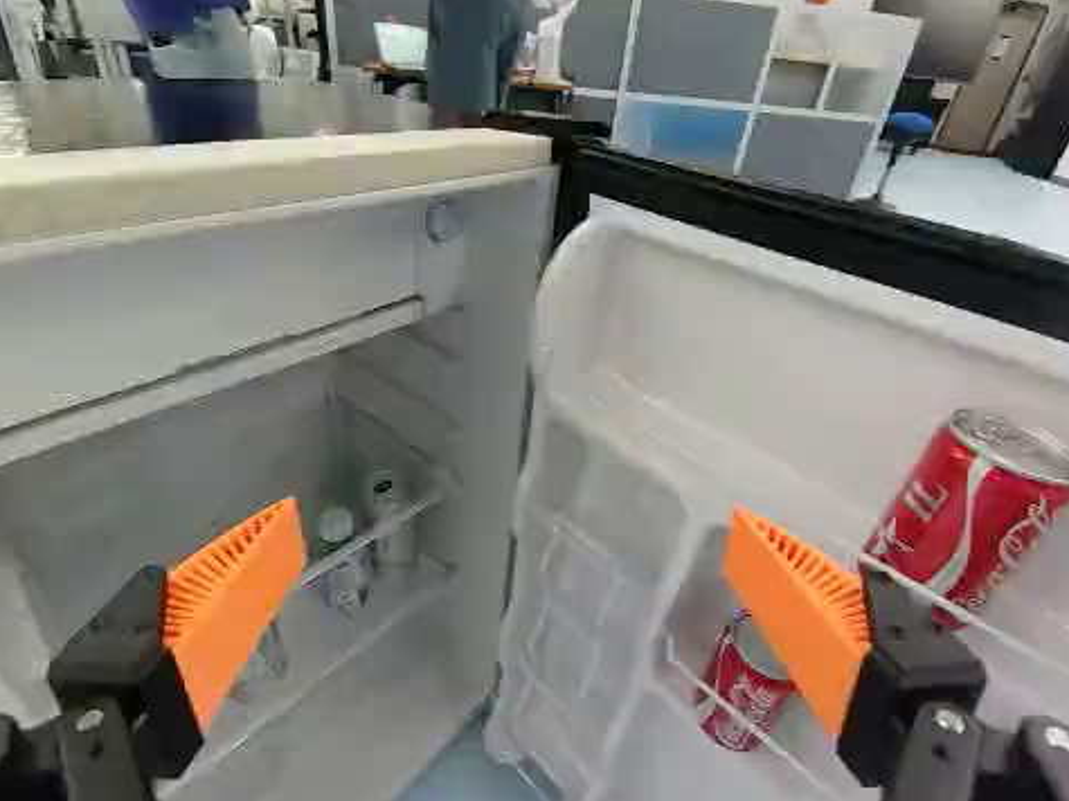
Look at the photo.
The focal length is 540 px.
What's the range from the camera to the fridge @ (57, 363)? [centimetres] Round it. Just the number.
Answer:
29
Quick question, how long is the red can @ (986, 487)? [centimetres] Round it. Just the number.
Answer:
8
